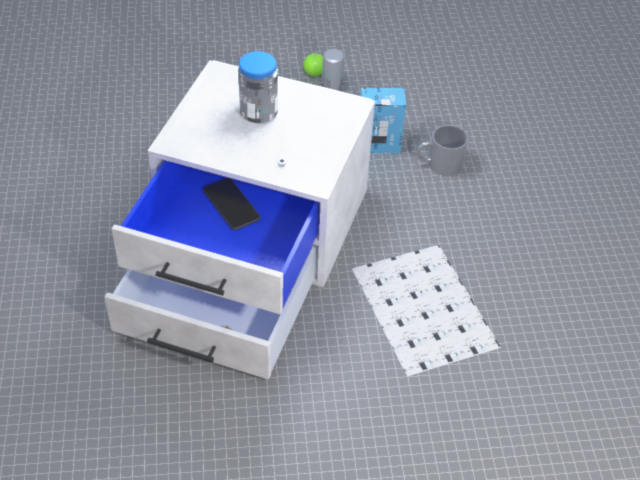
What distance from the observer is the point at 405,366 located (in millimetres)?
1962

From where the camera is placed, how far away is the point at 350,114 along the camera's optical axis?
6.752 feet

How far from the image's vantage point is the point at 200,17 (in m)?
2.73

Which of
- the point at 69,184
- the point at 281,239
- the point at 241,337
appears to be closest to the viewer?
the point at 241,337

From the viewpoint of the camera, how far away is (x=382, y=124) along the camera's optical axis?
7.567ft

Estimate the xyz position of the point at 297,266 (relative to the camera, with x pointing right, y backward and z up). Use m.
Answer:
(-0.044, -1.899, -0.052)

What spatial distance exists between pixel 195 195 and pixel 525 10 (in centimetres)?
125.5

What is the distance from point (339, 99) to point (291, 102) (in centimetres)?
10.3

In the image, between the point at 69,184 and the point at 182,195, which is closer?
the point at 182,195

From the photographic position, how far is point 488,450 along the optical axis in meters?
1.84

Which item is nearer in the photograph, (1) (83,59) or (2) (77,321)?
(2) (77,321)

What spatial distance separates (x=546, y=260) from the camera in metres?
2.16

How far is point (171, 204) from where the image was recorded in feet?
6.70

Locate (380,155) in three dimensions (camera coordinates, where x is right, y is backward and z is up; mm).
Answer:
(147, -2372, 205)

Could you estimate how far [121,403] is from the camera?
1885 mm

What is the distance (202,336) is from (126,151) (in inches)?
26.14

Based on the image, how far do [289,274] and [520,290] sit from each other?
1.811 feet
